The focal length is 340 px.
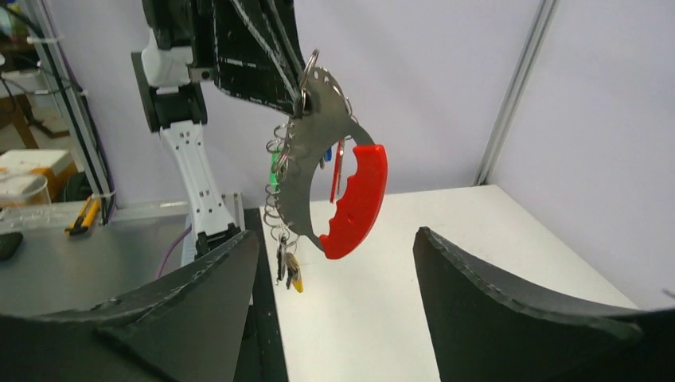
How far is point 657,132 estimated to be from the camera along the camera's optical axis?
617mm

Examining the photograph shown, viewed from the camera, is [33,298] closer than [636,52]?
Yes

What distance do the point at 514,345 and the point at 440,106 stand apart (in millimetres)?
882

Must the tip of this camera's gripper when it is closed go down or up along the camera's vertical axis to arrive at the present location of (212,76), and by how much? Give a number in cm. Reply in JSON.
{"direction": "up", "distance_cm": 10.4}

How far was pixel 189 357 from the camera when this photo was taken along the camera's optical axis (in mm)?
81

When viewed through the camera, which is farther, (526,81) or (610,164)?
(526,81)

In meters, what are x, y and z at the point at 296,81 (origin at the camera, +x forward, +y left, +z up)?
(0.209, 0.025, 0.069)

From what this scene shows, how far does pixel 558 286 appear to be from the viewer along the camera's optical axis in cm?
70.1

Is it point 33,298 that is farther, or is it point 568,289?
point 568,289

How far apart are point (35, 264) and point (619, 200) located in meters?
1.149

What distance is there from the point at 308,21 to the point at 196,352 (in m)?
0.713

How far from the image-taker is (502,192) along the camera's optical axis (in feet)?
3.246

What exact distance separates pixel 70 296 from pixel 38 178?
2.297 feet

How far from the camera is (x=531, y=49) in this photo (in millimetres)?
831

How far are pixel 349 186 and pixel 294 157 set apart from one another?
51 mm

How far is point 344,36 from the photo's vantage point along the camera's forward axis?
0.717 meters

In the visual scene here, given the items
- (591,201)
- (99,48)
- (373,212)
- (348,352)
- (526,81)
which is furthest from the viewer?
(526,81)

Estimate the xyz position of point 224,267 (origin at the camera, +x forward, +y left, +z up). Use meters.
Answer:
(0.105, 0.035, -0.023)

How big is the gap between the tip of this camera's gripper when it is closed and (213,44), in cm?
17.0

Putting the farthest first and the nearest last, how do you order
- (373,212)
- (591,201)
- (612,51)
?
(591,201) > (612,51) > (373,212)

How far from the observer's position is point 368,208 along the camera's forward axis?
0.209 m

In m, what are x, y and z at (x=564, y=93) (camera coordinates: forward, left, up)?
(0.780, -0.519, 0.230)

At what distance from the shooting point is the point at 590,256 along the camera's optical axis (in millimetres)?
767

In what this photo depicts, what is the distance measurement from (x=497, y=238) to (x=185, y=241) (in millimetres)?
706

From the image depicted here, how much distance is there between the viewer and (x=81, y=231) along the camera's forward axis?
708mm

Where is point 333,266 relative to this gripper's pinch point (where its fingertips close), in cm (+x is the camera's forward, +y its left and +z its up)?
(54.9, 0.9, -12.9)

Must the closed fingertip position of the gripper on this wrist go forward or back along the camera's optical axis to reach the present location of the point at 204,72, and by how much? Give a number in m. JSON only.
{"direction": "forward", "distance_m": 0.098}
